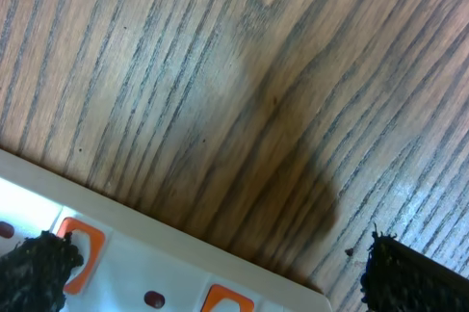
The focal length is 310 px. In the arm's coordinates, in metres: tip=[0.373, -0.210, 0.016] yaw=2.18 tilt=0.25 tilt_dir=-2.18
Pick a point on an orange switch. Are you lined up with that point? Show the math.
Orange switch: at (94, 239)
Spot straight below the gripper: (226, 215)
Offset right in the image ~ -0.043 m
Offset up in the image ~ -0.003 m
Image right, in the arm's axes = (cos(yaw), sin(yaw)) = (cos(2.18), sin(2.18)) = (-0.572, 0.820)
Image up, in the arm's axes = (-sin(yaw), cos(yaw)) = (-0.820, -0.572)
Move = offset right * image right + offset up * image up = -0.043 * (-0.572, 0.820) + (-0.003) * (-0.820, -0.572) = (0.027, -0.034) m
Target = tip + move = (0.373, -0.210) + (0.027, -0.034) = (0.400, -0.244) m
Length of the move = sqrt(0.027**2 + (-0.034)**2) = 0.043 m
Lined up (within 0.02 m)? 0.043 >= 0.02, so no
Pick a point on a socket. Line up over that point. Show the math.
Socket: at (156, 259)
Spot straight below the gripper: (226, 215)
Offset right in the image ~ -0.022 m
Offset up in the image ~ -0.008 m
Image right, in the arm's axes = (cos(yaw), sin(yaw)) = (cos(2.18), sin(2.18)) = (-0.572, 0.820)
Image up, in the arm's axes = (-sin(yaw), cos(yaw)) = (-0.820, -0.572)
Move = offset right * image right + offset up * image up = -0.022 * (-0.572, 0.820) + (-0.008) * (-0.820, -0.572) = (0.019, -0.013) m
Target = tip + move = (0.373, -0.210) + (0.019, -0.013) = (0.392, -0.223) m
Length of the move = sqrt(0.019**2 + (-0.013)**2) = 0.023 m
Lined up before the move (within 0.02 m)? 0.023 >= 0.02, so no
